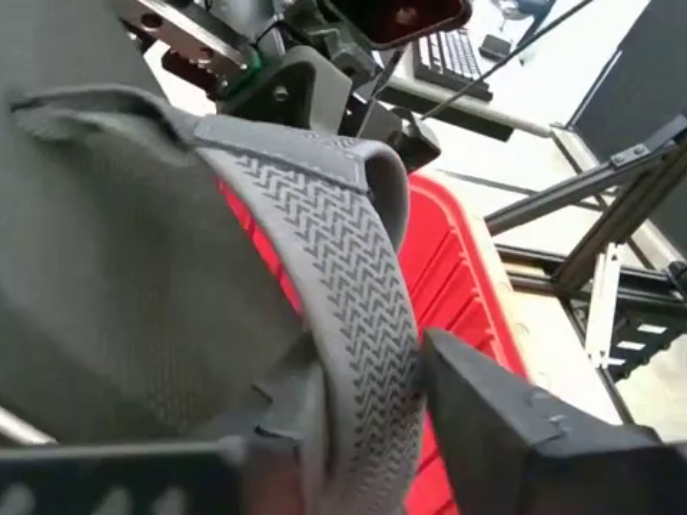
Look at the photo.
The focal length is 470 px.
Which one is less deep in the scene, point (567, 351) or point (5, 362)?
Point (5, 362), I think.

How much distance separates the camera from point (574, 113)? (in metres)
I'd say 3.52 m.

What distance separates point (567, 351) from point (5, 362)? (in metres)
0.60 m or so.

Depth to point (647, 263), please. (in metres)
2.65 m.

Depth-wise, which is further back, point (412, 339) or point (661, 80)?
That's point (661, 80).

